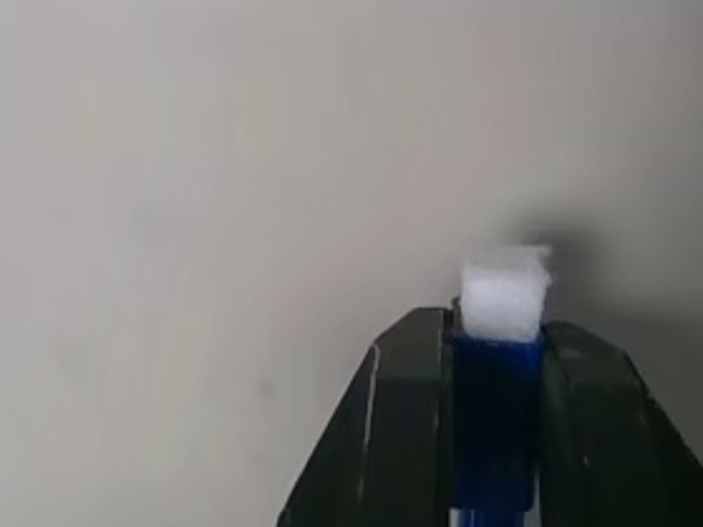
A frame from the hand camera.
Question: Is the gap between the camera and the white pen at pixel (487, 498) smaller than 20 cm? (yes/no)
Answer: Yes.

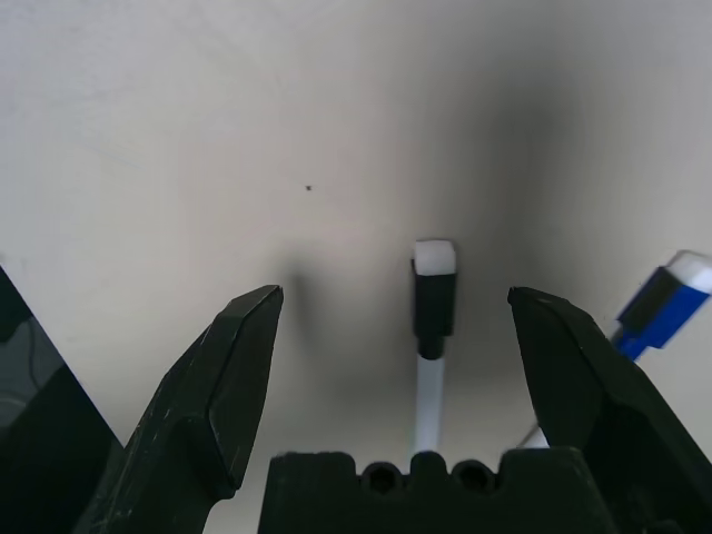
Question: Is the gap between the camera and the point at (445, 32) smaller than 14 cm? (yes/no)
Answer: Yes.

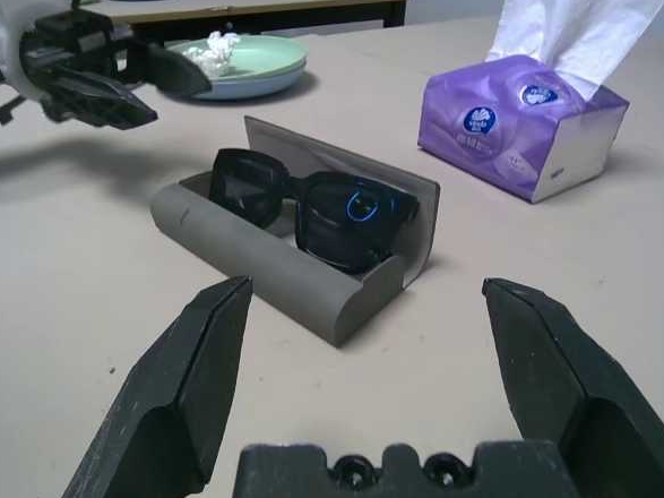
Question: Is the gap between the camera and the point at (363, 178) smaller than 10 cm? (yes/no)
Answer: No.

